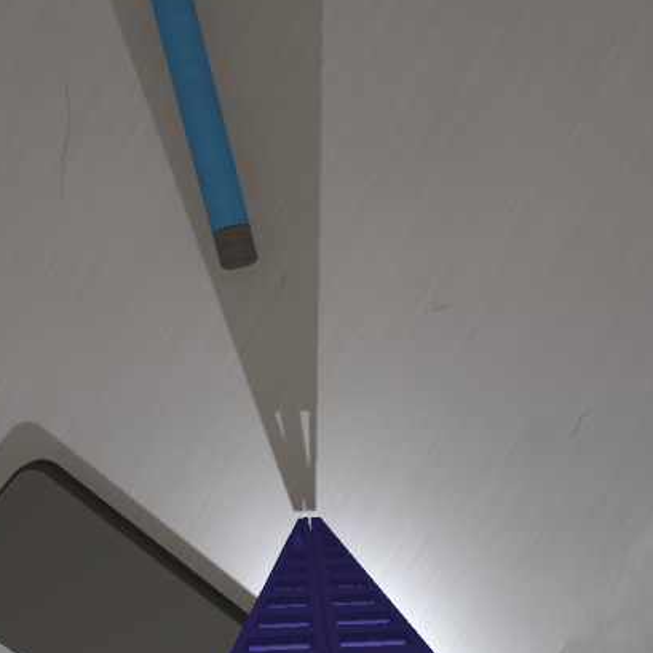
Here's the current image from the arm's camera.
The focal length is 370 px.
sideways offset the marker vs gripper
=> Left 39 millimetres.
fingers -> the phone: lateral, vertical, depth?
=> Left 90 millimetres, then down 29 millimetres, then back 4 millimetres.
